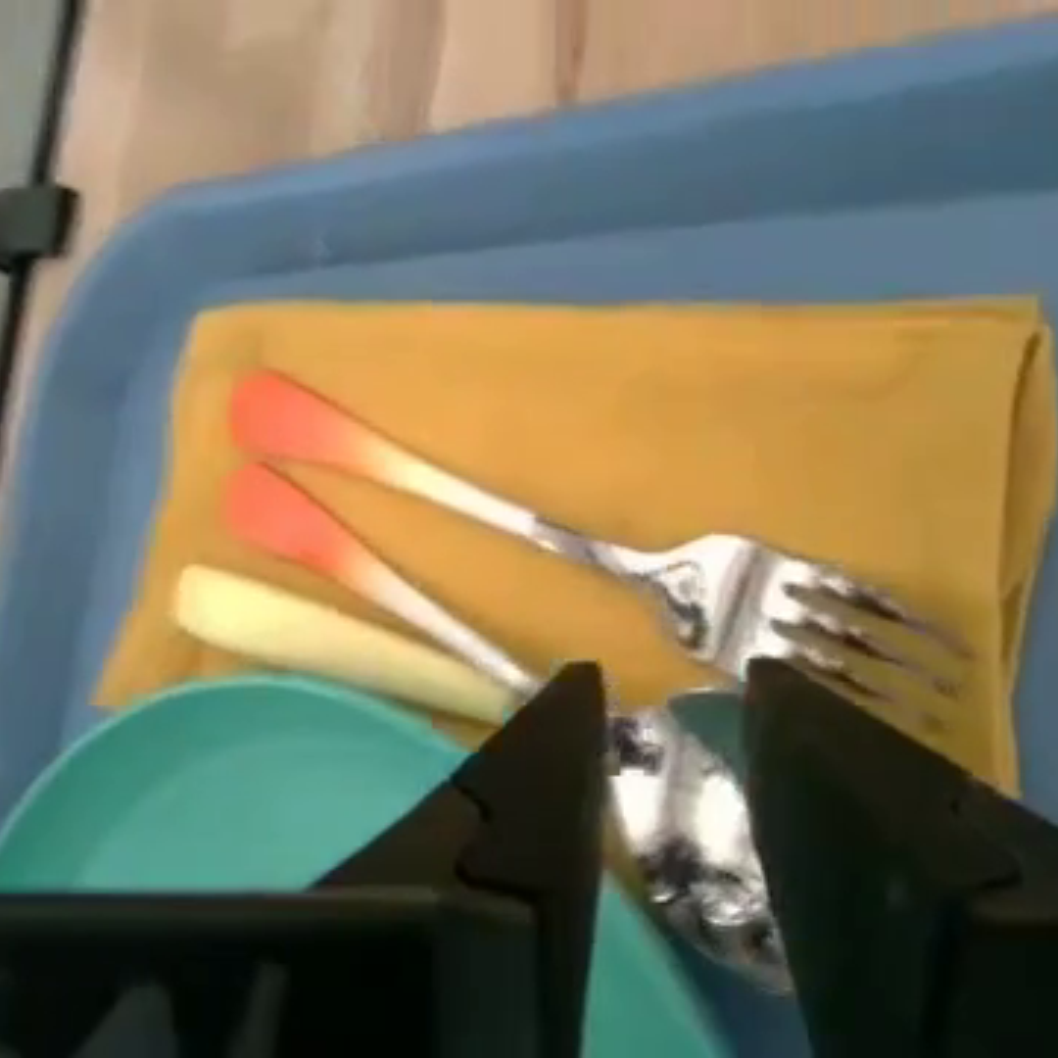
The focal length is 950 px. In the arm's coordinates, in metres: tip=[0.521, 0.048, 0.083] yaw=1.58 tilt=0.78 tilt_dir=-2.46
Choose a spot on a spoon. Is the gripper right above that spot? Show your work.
Spoon: at (680, 812)
Where the gripper would land: (842, 713)
Offset right in the picture ≈ -0.023 m
Offset up in the picture ≈ -0.017 m
Picture right, in the arm's axes = (cos(yaw), sin(yaw)) = (cos(1.58), sin(1.58)) = (-0.009, 1.000)
Picture up, in the arm's axes = (-sin(yaw), cos(yaw)) = (-1.000, -0.009)
Move = offset right × picture right + offset up × picture up = -0.023 × (-0.009, 1.000) + (-0.017) × (-1.000, -0.009) = (0.017, -0.023) m
Goal = tip + move = (0.521, 0.048) + (0.017, -0.023) = (0.538, 0.025) m
Distance to move = √(0.017² + (-0.023)²) = 0.029 m
Lined up (within 0.02 m)? 0.029 ≥ 0.02, so no
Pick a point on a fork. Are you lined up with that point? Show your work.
Fork: at (721, 574)
Where the gripper would land: (842, 713)
Offset right in the picture ≈ -0.019 m
Offset up in the picture ≈ 0.025 m
Picture right, in the arm's axes = (cos(yaw), sin(yaw)) = (cos(1.58), sin(1.58)) = (-0.009, 1.000)
Picture up, in the arm's axes = (-sin(yaw), cos(yaw)) = (-1.000, -0.009)
Move = offset right × picture right + offset up × picture up = -0.019 × (-0.009, 1.000) + 0.025 × (-1.000, -0.009) = (-0.025, -0.019) m
Goal = tip + move = (0.521, 0.048) + (-0.025, -0.019) = (0.496, 0.029) m
Distance to move = √((-0.025)² + (-0.019)²) = 0.031 m
Lined up (within 0.02 m)? 0.031 ≥ 0.02, so no
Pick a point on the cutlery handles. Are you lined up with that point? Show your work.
Cutlery handles: at (283, 521)
Where the gripper would land: (842, 713)
Offset right in the picture ≈ -0.137 m
Offset up in the picture ≈ 0.049 m
Picture right, in the arm's axes = (cos(yaw), sin(yaw)) = (cos(1.58), sin(1.58)) = (-0.009, 1.000)
Picture up, in the arm's axes = (-sin(yaw), cos(yaw)) = (-1.000, -0.009)
Move = offset right × picture right + offset up × picture up = -0.137 × (-0.009, 1.000) + 0.049 × (-1.000, -0.009) = (-0.048, -0.137) m
Goal = tip + move = (0.521, 0.048) + (-0.048, -0.137) = (0.473, -0.089) m
Distance to move = √((-0.048)² + (-0.137)²) = 0.145 m
Lined up (within 0.02 m)? 0.145 ≥ 0.02, so no
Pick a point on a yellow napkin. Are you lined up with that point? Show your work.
Yellow napkin: at (515, 383)
Where the gripper would land: (842, 713)
Offset right in the picture ≈ -0.066 m
Offset up in the picture ≈ 0.072 m
Picture right, in the arm's axes = (cos(yaw), sin(yaw)) = (cos(1.58), sin(1.58)) = (-0.009, 1.000)
Picture up, in the arm's axes = (-sin(yaw), cos(yaw)) = (-1.000, -0.009)
Move = offset right × picture right + offset up × picture up = -0.066 × (-0.009, 1.000) + 0.072 × (-1.000, -0.009) = (-0.071, -0.067) m
Goal = tip + move = (0.521, 0.048) + (-0.071, -0.067) = (0.450, -0.019) m
Distance to move = √((-0.071)² + (-0.067)²) = 0.098 m
Lined up (within 0.02 m)? 0.098 ≥ 0.02, so no
